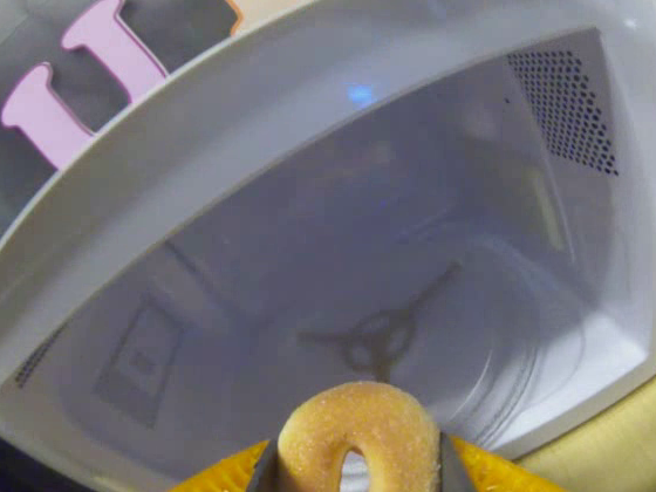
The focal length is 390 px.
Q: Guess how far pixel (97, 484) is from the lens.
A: About 12.0 centimetres.
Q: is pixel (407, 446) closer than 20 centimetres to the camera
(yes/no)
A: Yes.
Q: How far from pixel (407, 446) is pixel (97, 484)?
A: About 15.2 centimetres.
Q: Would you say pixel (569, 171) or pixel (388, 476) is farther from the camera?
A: Pixel (569, 171).
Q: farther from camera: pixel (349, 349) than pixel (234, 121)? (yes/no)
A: Yes.
